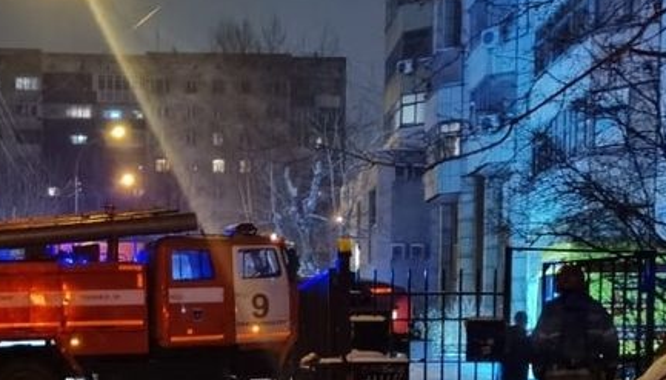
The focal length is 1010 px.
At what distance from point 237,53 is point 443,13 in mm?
21693

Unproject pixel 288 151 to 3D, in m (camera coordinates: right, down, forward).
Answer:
(-2.38, -1.98, 53.17)

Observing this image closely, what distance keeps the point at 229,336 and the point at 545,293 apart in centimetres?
466

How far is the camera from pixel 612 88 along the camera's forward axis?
31.7 ft

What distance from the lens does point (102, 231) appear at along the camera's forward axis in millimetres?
14669

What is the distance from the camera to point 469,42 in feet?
103

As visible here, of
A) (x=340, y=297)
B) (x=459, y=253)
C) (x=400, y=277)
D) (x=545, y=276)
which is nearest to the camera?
(x=340, y=297)

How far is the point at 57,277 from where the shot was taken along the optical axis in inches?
544

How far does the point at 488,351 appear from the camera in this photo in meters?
10.2

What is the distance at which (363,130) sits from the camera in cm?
3938

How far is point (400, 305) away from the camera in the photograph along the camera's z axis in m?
23.8

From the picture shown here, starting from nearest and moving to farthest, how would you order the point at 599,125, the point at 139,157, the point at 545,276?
the point at 545,276
the point at 599,125
the point at 139,157

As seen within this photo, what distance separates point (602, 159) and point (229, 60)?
5453 cm

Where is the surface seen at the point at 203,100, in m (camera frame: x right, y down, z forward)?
(-9.08, -6.22, 70.95)

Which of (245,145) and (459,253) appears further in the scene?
(245,145)

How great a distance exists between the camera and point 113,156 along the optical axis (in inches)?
2894

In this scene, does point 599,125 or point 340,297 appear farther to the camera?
point 599,125

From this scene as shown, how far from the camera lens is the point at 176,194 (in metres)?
64.4

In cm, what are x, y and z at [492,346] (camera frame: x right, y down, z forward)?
(156, 155, 1013)

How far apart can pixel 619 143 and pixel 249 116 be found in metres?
49.1

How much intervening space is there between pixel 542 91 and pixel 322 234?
24999mm

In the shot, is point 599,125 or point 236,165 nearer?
point 599,125

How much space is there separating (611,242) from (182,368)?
6.17 m
